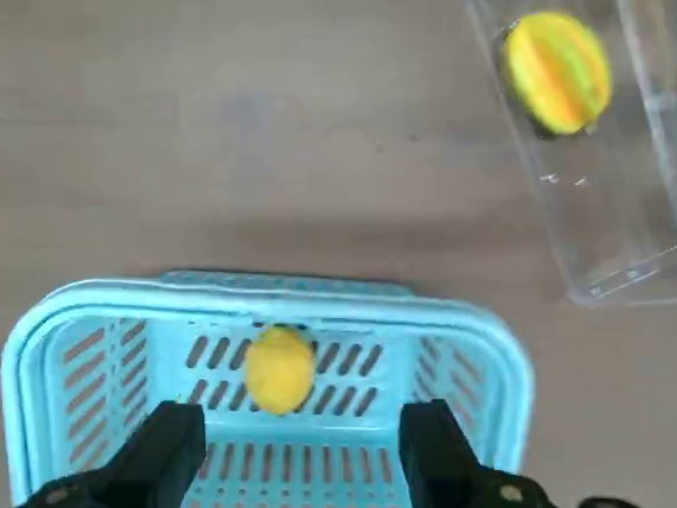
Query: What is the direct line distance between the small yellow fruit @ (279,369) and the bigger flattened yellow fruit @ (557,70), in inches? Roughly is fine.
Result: 13 in.
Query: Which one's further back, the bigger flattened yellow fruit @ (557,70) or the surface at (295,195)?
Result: The surface at (295,195).
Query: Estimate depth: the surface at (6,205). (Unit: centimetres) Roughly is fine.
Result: 42 cm.
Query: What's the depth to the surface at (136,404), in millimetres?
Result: 413 mm.
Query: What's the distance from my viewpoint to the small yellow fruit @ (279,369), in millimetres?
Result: 403 mm.
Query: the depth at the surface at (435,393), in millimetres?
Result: 400 mm.
